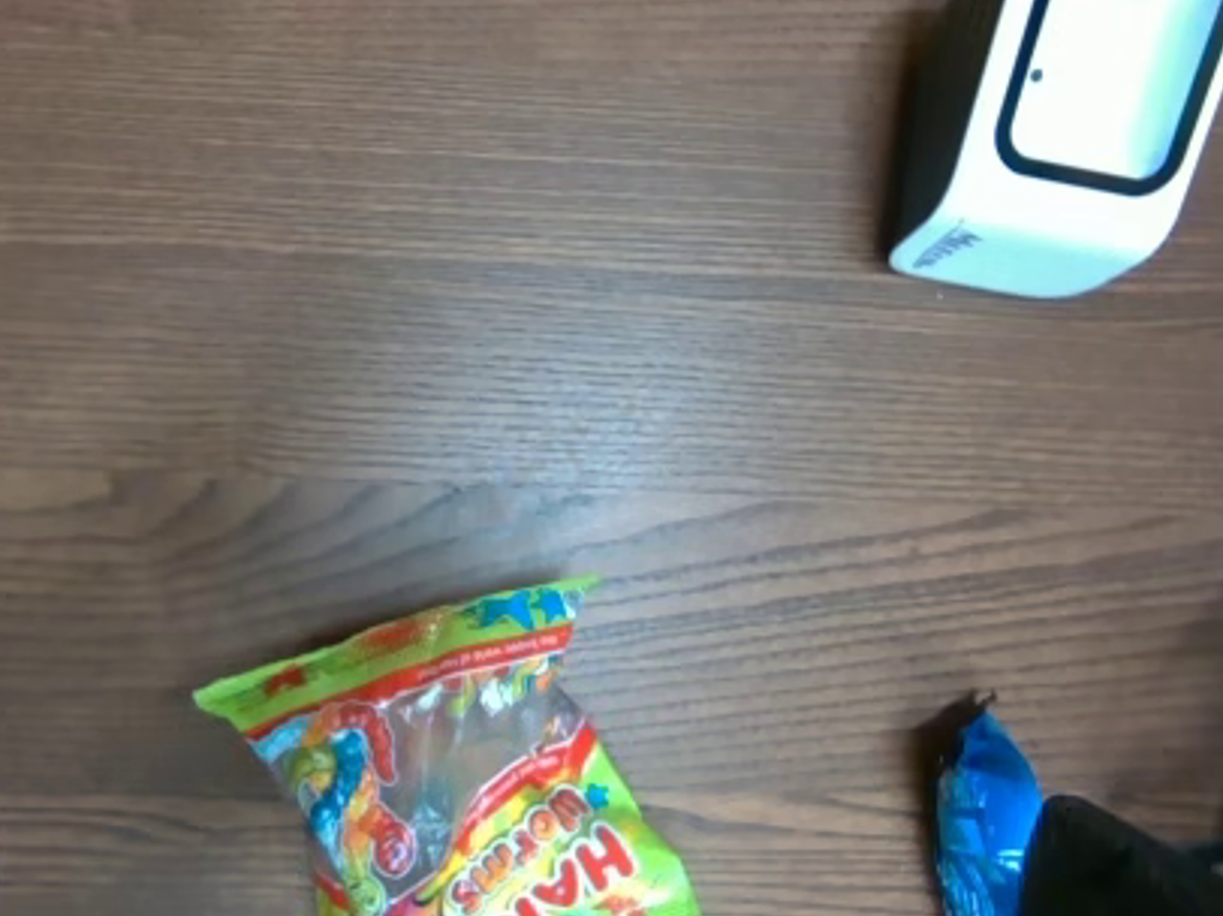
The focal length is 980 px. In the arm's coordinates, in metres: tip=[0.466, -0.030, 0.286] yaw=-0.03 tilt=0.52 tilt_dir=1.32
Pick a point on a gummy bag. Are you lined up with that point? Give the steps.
Gummy bag: at (498, 875)
Spot straight below the gripper: (398, 634)
Offset right in the image ≈ 0.038 m
Offset up in the image ≈ -0.088 m
Image right, in the arm's axes = (cos(yaw), sin(yaw)) = (cos(-0.03), sin(-0.03)) = (1.000, -0.030)
Image up, in the arm's axes = (-sin(yaw), cos(yaw)) = (0.030, 1.000)
Move = offset right * image right + offset up * image up = 0.038 * (1.000, -0.030) + (-0.088) * (0.030, 1.000) = (0.035, -0.089) m
Goal = tip + move = (0.466, -0.030) + (0.035, -0.089) = (0.501, -0.119) m
Length of the move = sqrt(0.035^2 + (-0.089)^2) = 0.096 m
Lined up (within 0.02 m)? 0.096 >= 0.02, so no
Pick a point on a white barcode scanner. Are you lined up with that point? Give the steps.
White barcode scanner: at (1079, 52)
Spot straight below the gripper: (398, 634)
Offset right in the image ≈ 0.231 m
Offset up in the image ≈ 0.206 m
Image right, in the arm's axes = (cos(yaw), sin(yaw)) = (cos(-0.03), sin(-0.03)) = (1.000, -0.030)
Image up, in the arm's axes = (-sin(yaw), cos(yaw)) = (0.030, 1.000)
Move = offset right * image right + offset up * image up = 0.231 * (1.000, -0.030) + 0.206 * (0.030, 1.000) = (0.237, 0.199) m
Goal = tip + move = (0.466, -0.030) + (0.237, 0.199) = (0.703, 0.169) m
Length of the move = sqrt(0.237^2 + 0.199^2) = 0.309 m
Lined up (within 0.02 m)? 0.309 >= 0.02, so no
